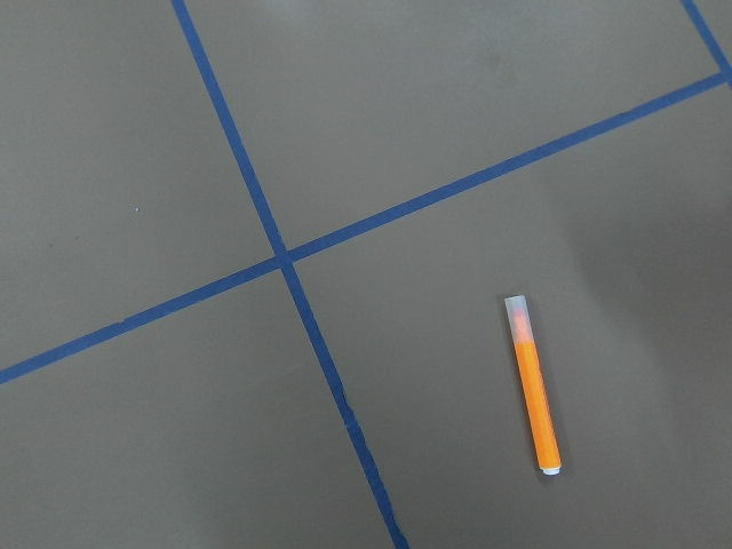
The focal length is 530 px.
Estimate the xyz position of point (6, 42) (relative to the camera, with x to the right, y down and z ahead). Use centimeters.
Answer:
(-30.1, -19.6, 44.0)

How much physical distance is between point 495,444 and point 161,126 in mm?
364

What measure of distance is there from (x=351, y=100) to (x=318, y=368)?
0.719 feet

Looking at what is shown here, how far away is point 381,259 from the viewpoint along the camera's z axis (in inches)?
16.52

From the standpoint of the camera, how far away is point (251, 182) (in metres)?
0.427

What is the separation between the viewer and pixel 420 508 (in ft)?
1.299

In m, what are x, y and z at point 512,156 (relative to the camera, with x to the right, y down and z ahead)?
(0.119, -0.098, 0.431)

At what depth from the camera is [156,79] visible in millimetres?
437

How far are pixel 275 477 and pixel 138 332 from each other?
153 millimetres

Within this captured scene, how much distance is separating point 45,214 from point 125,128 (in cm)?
9.3

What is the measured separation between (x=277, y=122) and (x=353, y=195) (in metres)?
0.087

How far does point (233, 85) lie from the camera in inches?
17.20

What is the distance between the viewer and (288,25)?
44.4 centimetres

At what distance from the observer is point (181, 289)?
415 millimetres

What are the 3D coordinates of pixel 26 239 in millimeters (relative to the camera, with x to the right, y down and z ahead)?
(-269, -30, 419)

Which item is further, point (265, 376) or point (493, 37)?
point (493, 37)

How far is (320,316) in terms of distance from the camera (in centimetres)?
41.4

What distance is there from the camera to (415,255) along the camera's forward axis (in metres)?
0.420

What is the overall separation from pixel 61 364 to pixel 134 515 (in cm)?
12.7

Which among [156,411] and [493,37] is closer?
[156,411]
